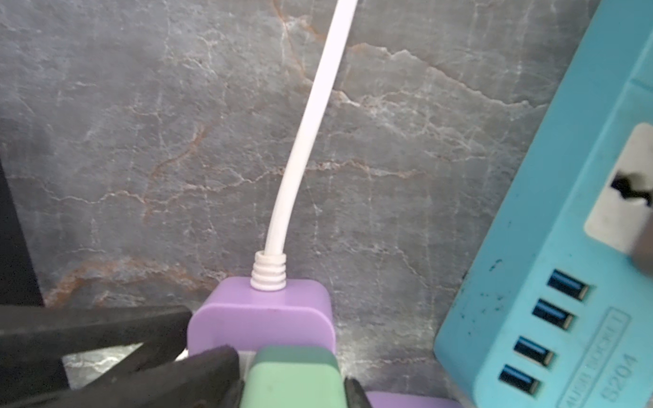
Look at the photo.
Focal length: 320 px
### what is distance of the socket strip at <260, 318> to the camera
Use cm. Tell me briefly.
Roughly 10.0 cm from the viewpoint.

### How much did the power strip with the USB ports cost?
I can't tell what it cost from the photo.

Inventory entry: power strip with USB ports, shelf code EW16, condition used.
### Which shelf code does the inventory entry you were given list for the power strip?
Shelf code EW16

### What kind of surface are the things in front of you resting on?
They are on a grey, stone-patterned surface with pale and brownish veins.

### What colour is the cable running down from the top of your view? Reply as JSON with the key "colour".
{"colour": "white"}

